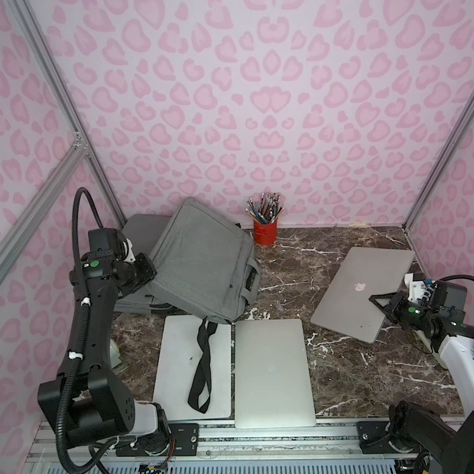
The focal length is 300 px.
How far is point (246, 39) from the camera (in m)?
0.779
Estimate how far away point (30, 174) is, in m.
0.760
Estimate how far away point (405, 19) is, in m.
0.747
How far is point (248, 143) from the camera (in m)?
0.998
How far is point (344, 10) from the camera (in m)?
0.739
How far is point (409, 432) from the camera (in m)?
0.628
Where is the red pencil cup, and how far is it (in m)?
(265, 234), 1.122 m
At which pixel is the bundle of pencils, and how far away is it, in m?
(266, 211), 1.113 m
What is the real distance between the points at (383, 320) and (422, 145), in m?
0.631
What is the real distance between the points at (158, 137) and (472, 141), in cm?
99.0
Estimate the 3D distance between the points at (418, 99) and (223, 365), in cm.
98.5
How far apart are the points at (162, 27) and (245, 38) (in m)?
0.212
